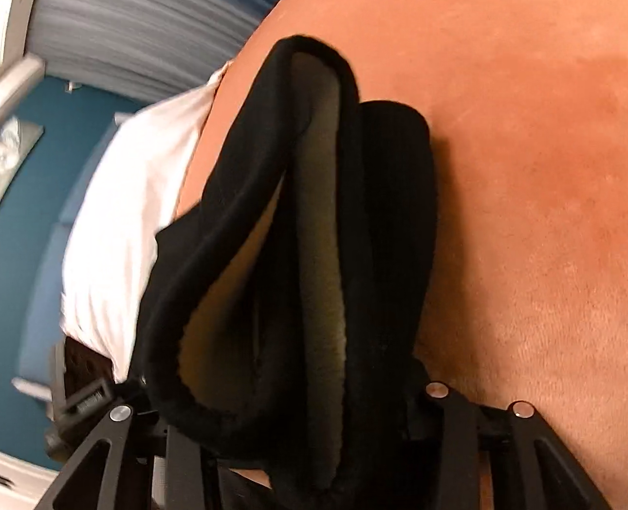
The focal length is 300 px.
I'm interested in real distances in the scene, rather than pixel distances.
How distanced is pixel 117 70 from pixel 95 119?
0.482 meters

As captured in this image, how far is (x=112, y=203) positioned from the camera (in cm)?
91.4

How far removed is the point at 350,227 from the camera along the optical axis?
8.4 centimetres

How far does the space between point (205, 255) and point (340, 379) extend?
0.045 m

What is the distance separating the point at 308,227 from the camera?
0.274 feet

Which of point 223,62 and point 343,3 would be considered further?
point 223,62

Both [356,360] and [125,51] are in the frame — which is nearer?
[356,360]

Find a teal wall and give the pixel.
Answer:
(56, 176)

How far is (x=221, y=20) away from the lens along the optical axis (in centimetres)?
154.3

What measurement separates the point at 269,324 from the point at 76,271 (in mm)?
1240

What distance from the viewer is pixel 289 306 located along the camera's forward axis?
7.6 centimetres

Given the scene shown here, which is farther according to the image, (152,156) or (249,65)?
(152,156)

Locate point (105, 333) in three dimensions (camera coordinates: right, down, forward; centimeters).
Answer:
(-73.4, 27.0, 84.4)

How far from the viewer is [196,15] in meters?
1.493

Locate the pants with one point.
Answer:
(372, 254)

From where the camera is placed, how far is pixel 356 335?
0.075 metres

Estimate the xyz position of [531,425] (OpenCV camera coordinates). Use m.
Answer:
(0.060, 0.047, 0.056)

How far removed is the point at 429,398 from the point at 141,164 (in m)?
1.203

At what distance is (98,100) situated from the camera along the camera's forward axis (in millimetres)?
1955
